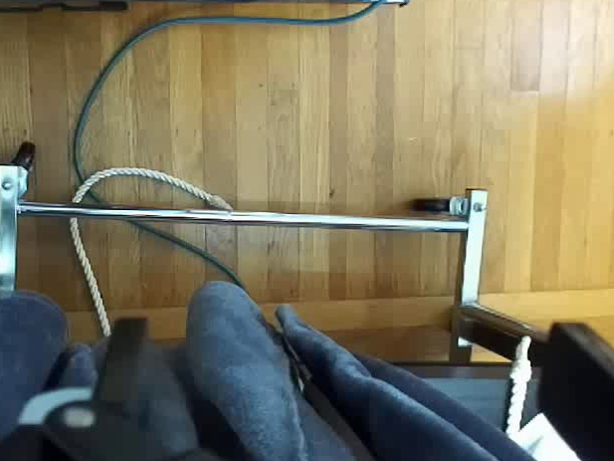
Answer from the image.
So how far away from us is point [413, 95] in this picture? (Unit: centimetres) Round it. 125 cm.
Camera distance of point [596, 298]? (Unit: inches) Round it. 55 in.
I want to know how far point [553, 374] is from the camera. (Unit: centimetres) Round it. 16 cm.
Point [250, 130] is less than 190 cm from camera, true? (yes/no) Yes.
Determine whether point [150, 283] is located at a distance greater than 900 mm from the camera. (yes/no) Yes.
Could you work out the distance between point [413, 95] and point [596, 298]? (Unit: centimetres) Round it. 51 cm.
